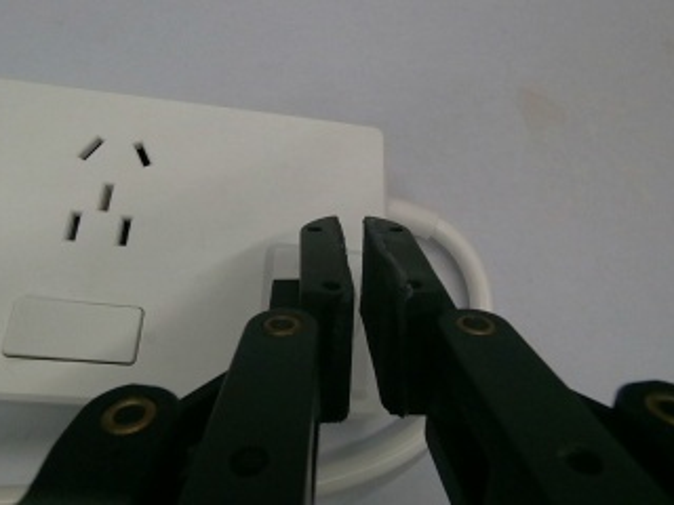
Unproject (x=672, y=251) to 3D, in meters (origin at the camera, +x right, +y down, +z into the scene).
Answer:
(0.126, 0.000, 0.174)

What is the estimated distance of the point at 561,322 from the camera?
0.156 meters

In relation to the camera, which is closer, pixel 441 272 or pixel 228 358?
pixel 228 358

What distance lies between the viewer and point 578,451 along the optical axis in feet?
0.170

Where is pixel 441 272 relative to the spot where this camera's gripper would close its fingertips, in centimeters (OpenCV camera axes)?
(2.8, 0.5, 4.0)

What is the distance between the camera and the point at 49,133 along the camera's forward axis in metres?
0.121

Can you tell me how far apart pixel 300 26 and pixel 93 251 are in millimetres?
120

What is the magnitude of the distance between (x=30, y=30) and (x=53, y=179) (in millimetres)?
81

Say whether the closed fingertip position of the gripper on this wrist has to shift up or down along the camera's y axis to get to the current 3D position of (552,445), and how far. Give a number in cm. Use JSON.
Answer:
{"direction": "down", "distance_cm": 2.0}

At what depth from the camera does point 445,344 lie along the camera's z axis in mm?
72

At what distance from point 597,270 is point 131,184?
6.16 inches

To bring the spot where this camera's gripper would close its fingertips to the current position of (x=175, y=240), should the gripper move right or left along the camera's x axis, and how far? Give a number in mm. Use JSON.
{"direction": "left", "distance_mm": 48}

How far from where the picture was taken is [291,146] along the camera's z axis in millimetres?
133

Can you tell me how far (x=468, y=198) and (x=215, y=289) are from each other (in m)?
0.097

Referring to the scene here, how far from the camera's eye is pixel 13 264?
108 mm

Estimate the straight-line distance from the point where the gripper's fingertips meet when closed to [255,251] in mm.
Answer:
28

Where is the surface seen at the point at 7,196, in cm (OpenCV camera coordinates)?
(-8.5, -1.4, 11.4)

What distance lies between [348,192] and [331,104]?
0.178 feet

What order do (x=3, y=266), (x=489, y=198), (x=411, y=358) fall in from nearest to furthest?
(x=411, y=358)
(x=3, y=266)
(x=489, y=198)

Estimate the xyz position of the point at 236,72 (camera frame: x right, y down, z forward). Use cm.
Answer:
(-3.7, -6.6, 16.7)

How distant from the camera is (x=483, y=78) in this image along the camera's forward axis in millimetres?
186

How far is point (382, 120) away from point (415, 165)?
0.021m

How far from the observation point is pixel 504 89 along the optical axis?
0.186m

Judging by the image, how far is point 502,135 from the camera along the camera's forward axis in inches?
7.01

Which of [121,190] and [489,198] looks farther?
[489,198]

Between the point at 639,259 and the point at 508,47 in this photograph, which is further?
the point at 508,47

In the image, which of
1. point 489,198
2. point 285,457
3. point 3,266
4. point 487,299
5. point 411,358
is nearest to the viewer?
point 285,457
